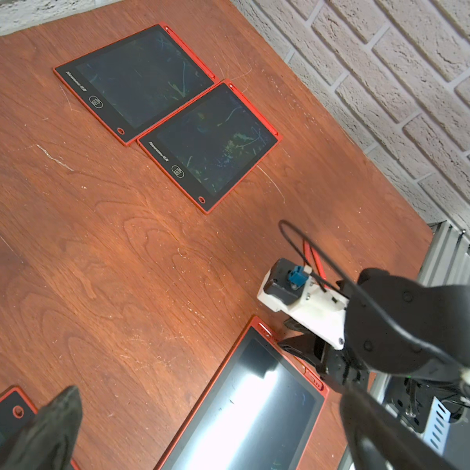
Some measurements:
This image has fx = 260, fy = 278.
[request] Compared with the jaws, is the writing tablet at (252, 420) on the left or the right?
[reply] right
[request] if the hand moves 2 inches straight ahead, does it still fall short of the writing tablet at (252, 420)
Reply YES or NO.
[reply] YES
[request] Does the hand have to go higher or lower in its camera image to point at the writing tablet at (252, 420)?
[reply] down
